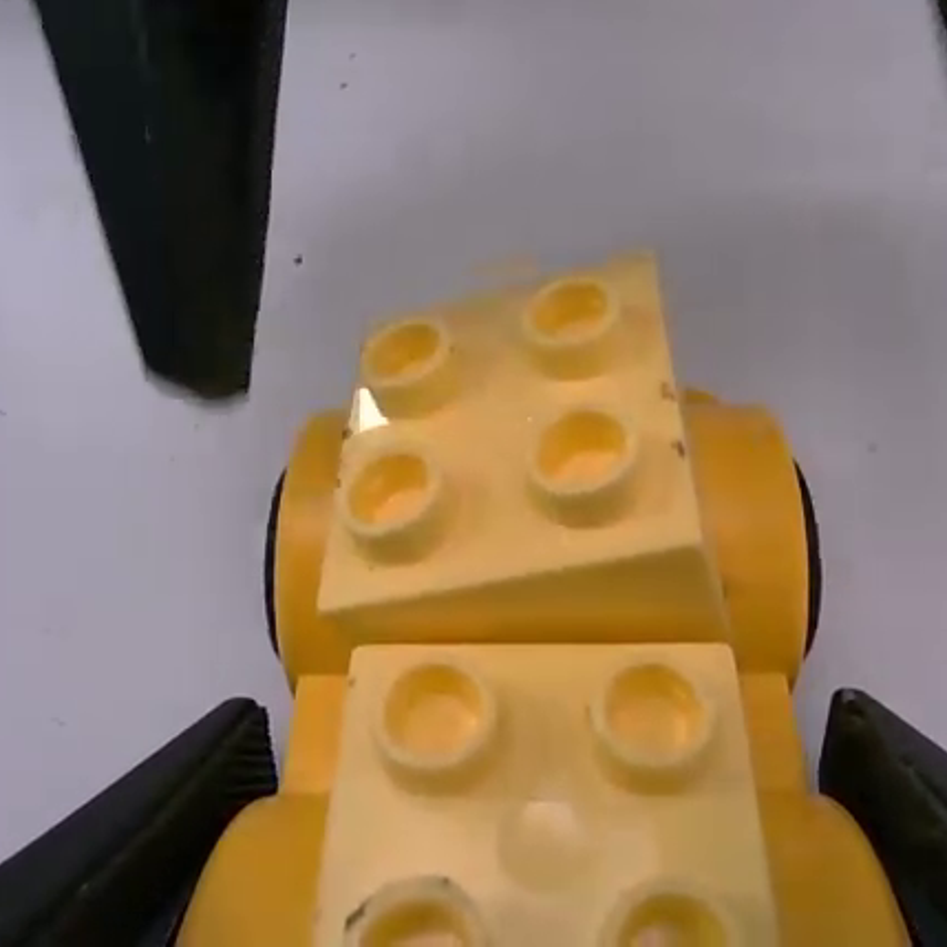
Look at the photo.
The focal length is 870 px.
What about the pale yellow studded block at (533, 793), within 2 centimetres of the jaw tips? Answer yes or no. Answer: no
